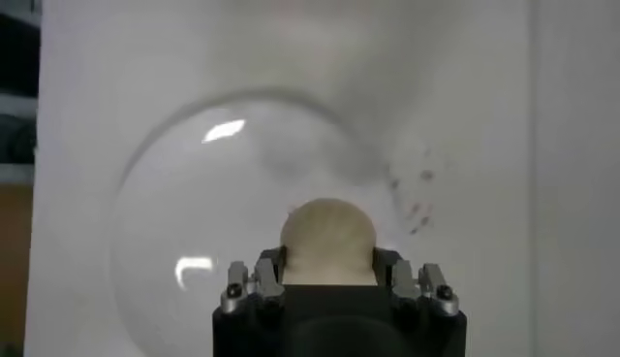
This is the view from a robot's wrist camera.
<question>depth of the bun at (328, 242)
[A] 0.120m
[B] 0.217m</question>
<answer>B</answer>
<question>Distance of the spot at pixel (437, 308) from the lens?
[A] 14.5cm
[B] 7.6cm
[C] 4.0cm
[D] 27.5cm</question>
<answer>A</answer>
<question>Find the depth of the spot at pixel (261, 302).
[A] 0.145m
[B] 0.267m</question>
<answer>A</answer>
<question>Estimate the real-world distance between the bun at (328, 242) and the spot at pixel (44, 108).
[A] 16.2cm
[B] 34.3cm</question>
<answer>B</answer>
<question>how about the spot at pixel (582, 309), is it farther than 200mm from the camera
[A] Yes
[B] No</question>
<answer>A</answer>
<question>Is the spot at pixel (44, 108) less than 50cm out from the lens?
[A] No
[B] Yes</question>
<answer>B</answer>
